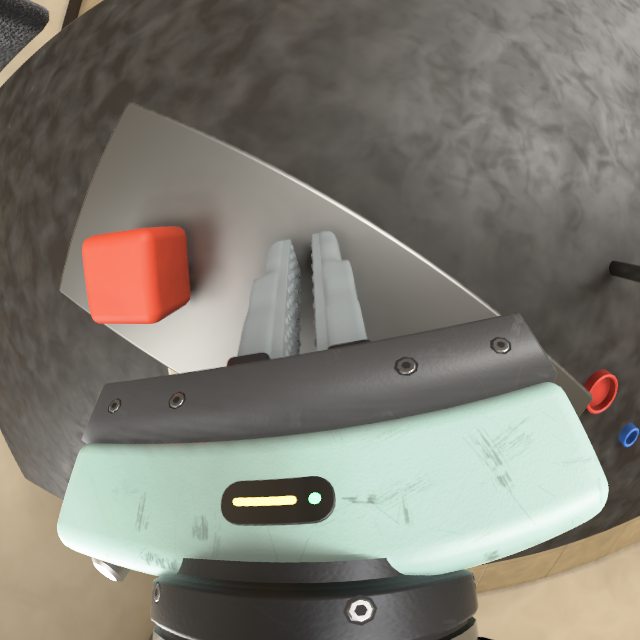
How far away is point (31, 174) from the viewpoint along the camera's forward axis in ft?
0.987

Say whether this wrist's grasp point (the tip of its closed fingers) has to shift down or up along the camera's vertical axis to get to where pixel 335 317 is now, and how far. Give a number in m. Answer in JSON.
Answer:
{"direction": "down", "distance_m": 0.031}

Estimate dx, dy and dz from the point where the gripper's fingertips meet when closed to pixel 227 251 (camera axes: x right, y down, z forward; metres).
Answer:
(-0.040, -0.003, 0.005)

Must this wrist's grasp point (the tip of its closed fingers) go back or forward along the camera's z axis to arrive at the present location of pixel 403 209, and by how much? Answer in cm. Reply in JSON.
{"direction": "forward", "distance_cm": 10.7}

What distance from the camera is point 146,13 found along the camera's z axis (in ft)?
0.728

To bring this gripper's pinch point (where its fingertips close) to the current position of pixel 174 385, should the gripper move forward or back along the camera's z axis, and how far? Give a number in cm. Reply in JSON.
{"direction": "back", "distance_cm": 8.0}

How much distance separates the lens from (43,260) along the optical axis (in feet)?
1.089

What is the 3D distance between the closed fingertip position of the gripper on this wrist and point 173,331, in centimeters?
8.7

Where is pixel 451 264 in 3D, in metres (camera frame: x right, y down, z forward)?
(0.116, -0.049, 0.262)

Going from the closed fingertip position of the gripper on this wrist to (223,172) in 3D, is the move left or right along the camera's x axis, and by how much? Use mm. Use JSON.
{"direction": "left", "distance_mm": 41}

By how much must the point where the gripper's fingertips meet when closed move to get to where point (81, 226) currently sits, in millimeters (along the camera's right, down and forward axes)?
(-138, -25, 0)

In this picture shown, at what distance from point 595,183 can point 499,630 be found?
2.503 m

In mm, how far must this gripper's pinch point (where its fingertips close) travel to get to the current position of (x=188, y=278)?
62

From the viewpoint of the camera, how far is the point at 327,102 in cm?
23.9

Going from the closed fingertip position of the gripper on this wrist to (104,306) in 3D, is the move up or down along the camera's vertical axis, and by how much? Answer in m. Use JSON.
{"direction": "down", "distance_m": 0.025}

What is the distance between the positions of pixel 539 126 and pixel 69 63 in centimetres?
60.2

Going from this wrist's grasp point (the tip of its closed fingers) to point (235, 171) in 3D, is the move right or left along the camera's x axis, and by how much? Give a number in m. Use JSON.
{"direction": "left", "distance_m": 0.035}

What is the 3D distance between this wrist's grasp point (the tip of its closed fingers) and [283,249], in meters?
0.016

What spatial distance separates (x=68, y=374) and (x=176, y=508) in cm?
49.0

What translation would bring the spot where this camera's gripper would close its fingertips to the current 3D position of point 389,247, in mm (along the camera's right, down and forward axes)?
(41, -4, 2)
